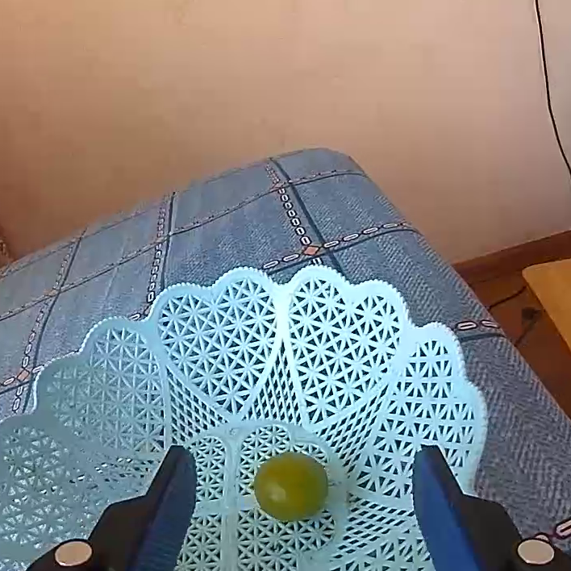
### Down or up in the picture: which way must the light blue lattice basket at (240, 370) go to end up at the green fruit at (289, 487)?
1: up
2: down
2

### Does the green fruit at (289, 487) measure narrower than 4 cm?
1: Yes
2: No
1

